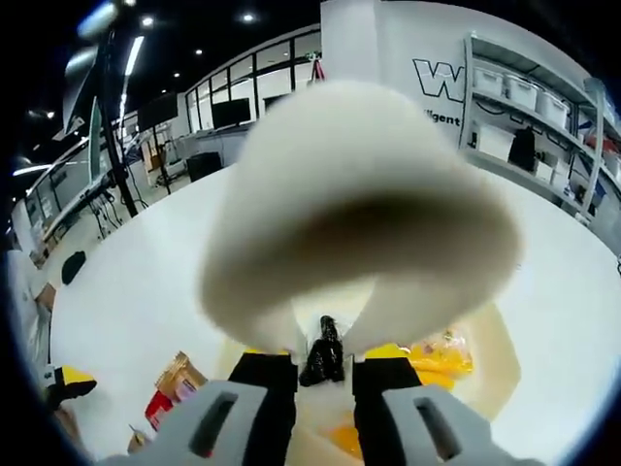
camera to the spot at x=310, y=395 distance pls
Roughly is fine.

10 cm

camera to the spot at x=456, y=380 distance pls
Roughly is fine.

9 cm

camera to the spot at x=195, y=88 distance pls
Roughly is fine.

347 cm

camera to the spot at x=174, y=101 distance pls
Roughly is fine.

138 cm

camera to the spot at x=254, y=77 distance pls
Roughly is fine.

277 cm

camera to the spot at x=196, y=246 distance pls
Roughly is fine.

25 cm

